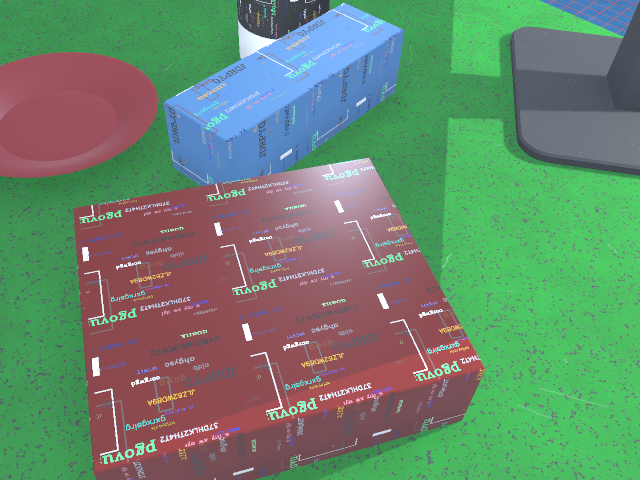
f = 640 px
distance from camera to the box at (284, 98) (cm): 48
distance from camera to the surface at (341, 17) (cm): 57
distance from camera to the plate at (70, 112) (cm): 56
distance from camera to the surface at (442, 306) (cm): 36
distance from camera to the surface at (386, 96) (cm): 60
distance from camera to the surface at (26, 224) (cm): 47
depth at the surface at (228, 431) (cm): 31
